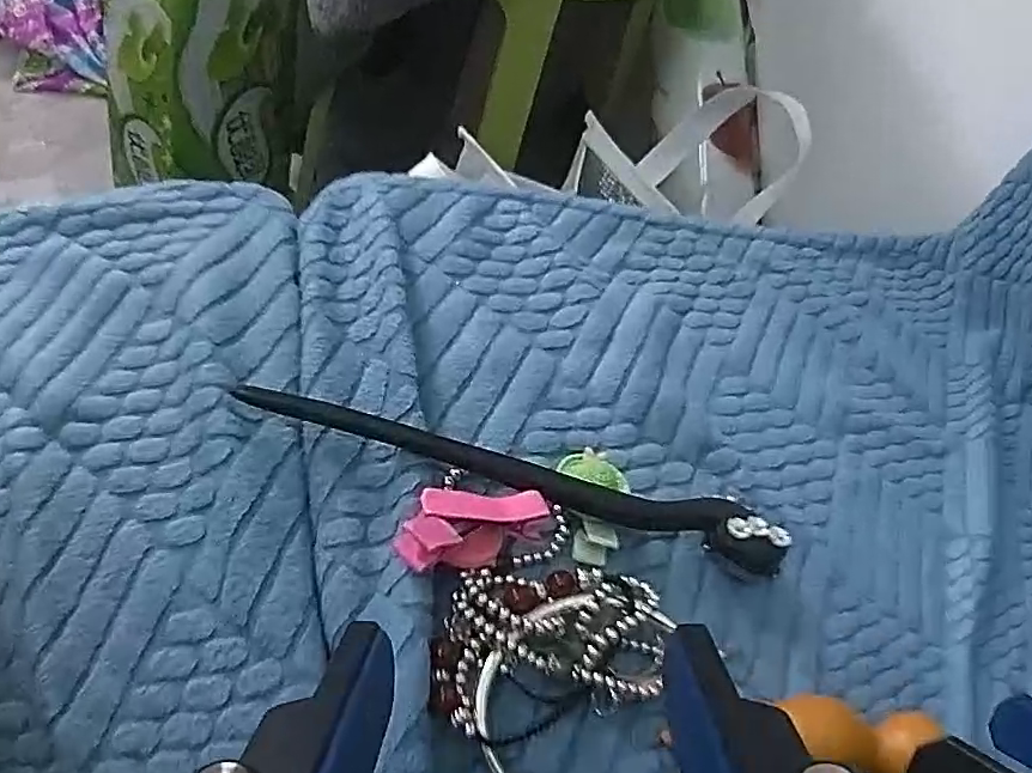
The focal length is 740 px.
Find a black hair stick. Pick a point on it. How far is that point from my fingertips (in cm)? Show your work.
Where the fingertips would meet: pixel (526, 641), depth ≈ 13.1 cm
Black hair stick: pixel (497, 472), depth ≈ 21.2 cm
Ahead = object depth - fingertip depth = 21.2 - 13.1 = 8.1 cm
Right of the fingertips ≈ -0.9 cm
Down from the fingertips ≈ -2.8 cm
Distance = √(ahead² + right² + down²) = √(8.1² + (-0.9)² + (-2.8)²) = 8.6 cm
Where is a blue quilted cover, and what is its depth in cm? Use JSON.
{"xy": [784, 361], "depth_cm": 30.0}
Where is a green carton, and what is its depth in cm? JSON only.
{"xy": [200, 54], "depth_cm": 56.6}
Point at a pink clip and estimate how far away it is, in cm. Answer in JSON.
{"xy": [478, 542], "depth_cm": 19.7}
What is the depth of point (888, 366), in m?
0.322
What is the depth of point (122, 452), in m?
0.194
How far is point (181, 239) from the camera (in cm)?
23.9
